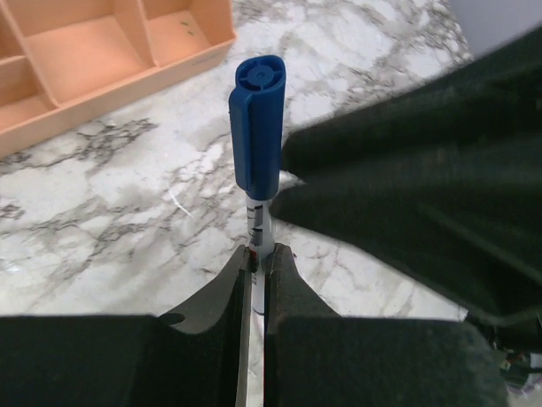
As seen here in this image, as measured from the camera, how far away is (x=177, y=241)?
11.75 inches

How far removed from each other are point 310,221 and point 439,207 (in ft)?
0.103

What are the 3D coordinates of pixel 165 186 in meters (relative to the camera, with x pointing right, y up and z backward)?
(-0.091, 0.014, -0.302)

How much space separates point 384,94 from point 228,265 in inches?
16.34

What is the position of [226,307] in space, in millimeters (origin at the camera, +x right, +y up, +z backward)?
(-10, -25, -82)

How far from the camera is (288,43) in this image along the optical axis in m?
0.397

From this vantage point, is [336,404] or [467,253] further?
[467,253]

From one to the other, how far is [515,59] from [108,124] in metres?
0.284

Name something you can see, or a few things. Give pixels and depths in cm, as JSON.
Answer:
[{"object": "blue bullet-shaped plastic cap", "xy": [256, 126], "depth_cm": 8.2}, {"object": "thin grey-white stick pen", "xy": [262, 226], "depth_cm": 11.9}]

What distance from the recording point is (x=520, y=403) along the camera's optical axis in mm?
474

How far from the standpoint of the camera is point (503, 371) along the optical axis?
470 millimetres

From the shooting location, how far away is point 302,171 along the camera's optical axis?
10.9cm

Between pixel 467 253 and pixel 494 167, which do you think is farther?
pixel 467 253

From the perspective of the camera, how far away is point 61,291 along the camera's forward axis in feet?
0.830

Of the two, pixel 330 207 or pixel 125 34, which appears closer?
pixel 330 207

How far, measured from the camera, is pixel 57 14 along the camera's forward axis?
9.72 inches

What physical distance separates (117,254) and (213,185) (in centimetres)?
10.0

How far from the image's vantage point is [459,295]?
0.103m
